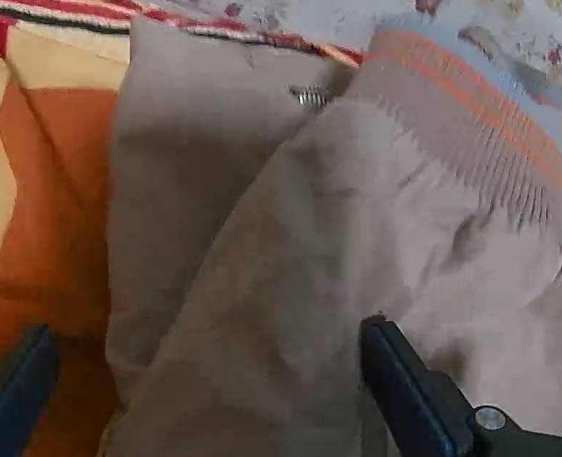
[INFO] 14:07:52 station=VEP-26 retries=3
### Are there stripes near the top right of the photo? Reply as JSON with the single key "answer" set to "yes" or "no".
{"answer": "yes"}

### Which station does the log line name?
The log line names station VEP-26.

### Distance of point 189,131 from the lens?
15.1 cm

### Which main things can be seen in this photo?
A grey-beige garment with a ribbed band, an orange and yellow cloth, a pale floral fabric and dark gripper fingers are in view.

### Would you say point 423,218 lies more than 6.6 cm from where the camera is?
Yes

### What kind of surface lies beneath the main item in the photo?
It lies on patterned fabric, with orange and yellow cloth on the left and a pale floral print at the top.

